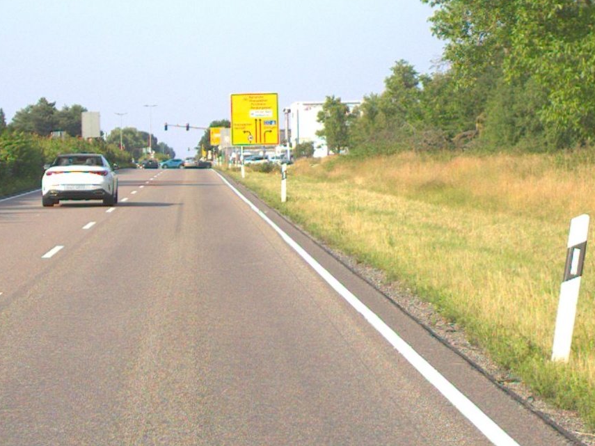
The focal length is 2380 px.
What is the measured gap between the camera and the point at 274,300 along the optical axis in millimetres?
23772

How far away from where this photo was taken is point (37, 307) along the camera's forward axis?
72.9 ft

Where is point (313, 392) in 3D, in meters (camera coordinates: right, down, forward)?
(0.10, 1.04, 14.87)

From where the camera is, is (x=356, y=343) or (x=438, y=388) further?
(x=356, y=343)

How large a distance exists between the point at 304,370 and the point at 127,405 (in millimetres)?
2463

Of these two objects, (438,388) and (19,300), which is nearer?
(438,388)

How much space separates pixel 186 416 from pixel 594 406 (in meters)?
2.49

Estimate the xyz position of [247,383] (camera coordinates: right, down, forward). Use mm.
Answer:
(-319, 1016, 15273)

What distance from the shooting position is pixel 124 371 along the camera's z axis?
52.9 ft

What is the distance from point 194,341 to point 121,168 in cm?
4243

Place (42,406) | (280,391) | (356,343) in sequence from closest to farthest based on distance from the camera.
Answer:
(42,406)
(280,391)
(356,343)

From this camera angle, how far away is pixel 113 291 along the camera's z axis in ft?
81.9

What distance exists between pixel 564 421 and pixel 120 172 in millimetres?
47557

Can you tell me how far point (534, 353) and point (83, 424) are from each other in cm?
512

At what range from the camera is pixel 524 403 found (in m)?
14.2

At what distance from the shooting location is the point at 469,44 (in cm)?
6435

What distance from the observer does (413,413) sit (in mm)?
13748

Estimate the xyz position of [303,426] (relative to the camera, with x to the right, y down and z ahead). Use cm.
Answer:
(3, 110, 1305)

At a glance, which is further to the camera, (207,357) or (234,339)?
(234,339)

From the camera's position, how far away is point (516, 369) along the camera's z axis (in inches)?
678

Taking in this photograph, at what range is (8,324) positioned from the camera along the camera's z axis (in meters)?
20.1

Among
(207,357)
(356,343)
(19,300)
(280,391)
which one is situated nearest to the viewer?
(280,391)

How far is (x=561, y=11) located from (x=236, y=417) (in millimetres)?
48971
